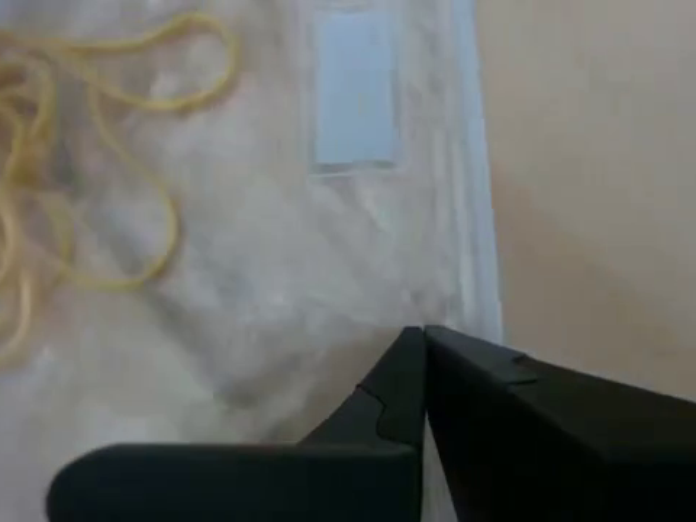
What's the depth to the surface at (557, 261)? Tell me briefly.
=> Roughly 4.1 inches from the viewpoint.
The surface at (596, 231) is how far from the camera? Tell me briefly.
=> 4.1 inches from the camera.
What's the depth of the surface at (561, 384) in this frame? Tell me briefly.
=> About 2.4 inches.
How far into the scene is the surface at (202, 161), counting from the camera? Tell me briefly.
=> Somewhere near 4.7 inches.
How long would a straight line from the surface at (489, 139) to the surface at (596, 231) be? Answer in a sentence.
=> My estimate is 1.3 inches.
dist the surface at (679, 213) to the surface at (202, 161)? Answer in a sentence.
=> It comes to 4.5 inches.
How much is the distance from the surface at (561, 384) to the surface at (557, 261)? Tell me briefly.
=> Just about 2.0 inches.
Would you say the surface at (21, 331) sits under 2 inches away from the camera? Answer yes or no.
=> no
